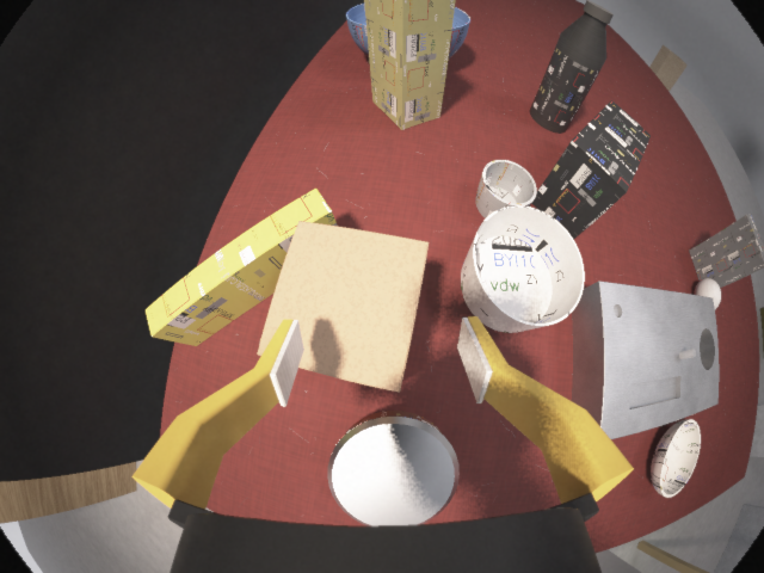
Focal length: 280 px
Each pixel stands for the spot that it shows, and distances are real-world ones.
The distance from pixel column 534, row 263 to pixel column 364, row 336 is 6.5 inches.
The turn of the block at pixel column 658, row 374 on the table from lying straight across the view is 6°.
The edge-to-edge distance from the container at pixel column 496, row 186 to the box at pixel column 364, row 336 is 3.4 inches.
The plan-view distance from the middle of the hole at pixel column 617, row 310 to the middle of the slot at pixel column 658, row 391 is 3.4 inches.
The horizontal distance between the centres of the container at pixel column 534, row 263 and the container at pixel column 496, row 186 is 3.0 inches.
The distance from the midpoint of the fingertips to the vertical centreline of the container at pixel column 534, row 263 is 4.4 inches.
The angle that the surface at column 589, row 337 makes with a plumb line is 0°.
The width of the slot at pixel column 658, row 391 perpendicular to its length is 0.8 inches.
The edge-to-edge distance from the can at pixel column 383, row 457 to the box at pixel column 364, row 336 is 0.8 inches.
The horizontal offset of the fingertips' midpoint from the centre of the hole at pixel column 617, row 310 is 7.1 inches.
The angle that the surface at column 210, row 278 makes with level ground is 1°.
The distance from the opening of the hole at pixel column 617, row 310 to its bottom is 0.2 inches.
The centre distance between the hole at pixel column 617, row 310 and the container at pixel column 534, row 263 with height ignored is 3.4 inches.
